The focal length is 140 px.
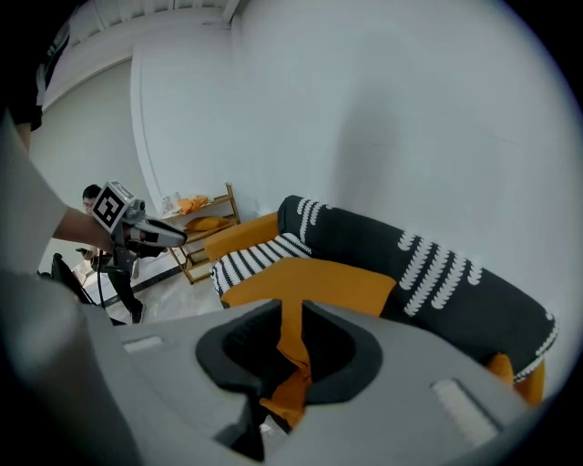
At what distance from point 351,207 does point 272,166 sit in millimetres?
744

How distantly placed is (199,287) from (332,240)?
131.4 centimetres

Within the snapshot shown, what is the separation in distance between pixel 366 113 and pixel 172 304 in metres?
1.935

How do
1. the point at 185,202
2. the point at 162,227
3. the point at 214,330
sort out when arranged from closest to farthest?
the point at 214,330 → the point at 162,227 → the point at 185,202

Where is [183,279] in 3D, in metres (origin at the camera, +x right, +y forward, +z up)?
(-1.213, 1.273, -0.534)

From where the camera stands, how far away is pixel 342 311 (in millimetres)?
85

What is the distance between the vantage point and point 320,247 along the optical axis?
0.736 meters

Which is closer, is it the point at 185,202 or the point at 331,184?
the point at 331,184

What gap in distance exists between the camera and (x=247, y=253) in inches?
34.64

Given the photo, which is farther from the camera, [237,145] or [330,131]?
[237,145]

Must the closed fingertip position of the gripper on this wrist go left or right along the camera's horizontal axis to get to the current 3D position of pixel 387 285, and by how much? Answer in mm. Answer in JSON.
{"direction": "right", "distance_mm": 303}

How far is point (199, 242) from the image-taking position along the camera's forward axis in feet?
4.500

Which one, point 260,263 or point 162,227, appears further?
point 260,263

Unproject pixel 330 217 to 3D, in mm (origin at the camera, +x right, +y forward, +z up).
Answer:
(193, 678, 77)

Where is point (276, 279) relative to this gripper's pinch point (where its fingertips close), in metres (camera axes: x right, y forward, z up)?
(-0.050, 0.389, -0.124)

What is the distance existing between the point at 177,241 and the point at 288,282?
0.360 meters

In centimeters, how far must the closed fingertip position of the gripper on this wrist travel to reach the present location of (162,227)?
31.7

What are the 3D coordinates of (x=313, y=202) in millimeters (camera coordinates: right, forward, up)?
(128, 786, 174)

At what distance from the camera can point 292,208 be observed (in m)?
0.916

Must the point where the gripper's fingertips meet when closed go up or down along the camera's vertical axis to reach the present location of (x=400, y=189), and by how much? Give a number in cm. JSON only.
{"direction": "up", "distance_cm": 20.3}

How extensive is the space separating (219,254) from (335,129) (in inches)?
37.96

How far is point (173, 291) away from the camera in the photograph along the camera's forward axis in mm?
1139

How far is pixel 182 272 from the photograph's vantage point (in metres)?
1.378

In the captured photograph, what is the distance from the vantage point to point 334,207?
0.695 meters

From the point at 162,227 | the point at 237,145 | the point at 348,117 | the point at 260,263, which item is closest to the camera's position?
the point at 162,227

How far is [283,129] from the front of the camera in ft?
2.602

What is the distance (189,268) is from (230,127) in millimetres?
1442
